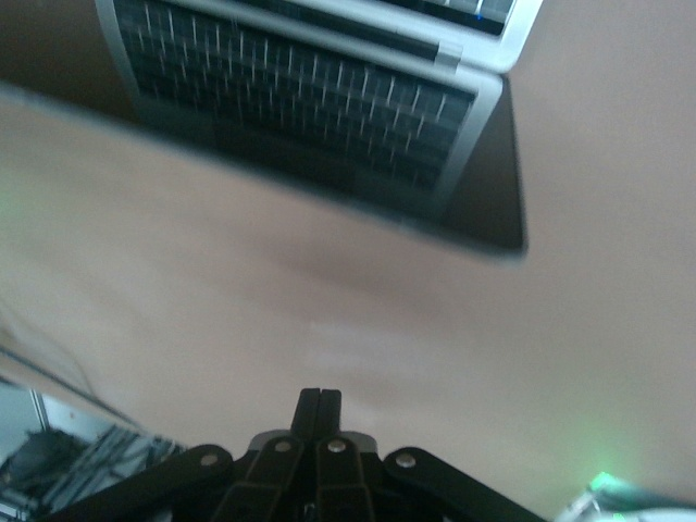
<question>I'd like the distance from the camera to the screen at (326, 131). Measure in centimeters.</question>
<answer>The depth is 15.6 cm.</answer>
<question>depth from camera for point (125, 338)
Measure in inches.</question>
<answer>Estimated at 19.6 in.</answer>
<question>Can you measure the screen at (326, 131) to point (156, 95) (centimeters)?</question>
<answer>Around 6.6 cm, point to point.</answer>
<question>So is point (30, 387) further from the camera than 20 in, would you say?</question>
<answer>Yes</answer>
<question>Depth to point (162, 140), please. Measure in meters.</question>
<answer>Its depth is about 0.134 m.</answer>
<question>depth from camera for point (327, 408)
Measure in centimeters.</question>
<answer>Point (327, 408) sits about 14.3 cm away.</answer>
